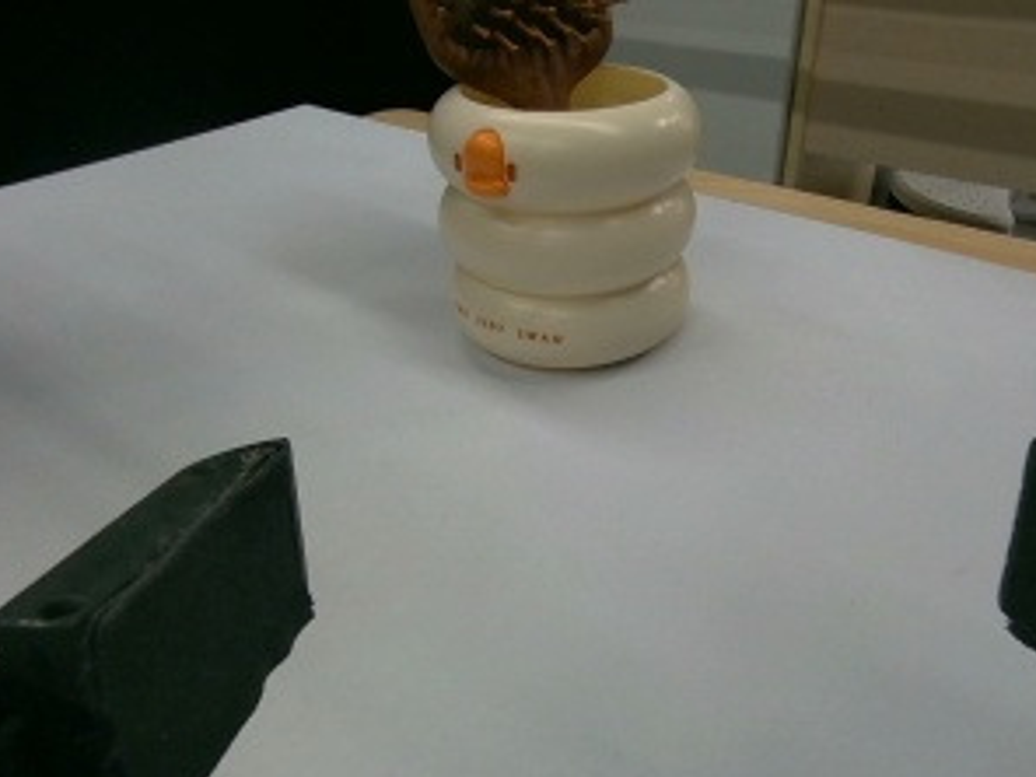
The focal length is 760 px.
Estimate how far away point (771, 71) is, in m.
1.402
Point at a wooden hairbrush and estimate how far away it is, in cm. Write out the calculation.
Pixel: (516, 47)
Opposite edges: (432, 56), (600, 56)
Span in pixels = 600 - 432 = 168 px
True span: about 6.3 cm
Depth = focal length * true span / span in pixels = 760 * 6.3 / 168 = 28.5 cm
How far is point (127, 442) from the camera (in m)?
0.273
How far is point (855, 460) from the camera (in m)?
0.260
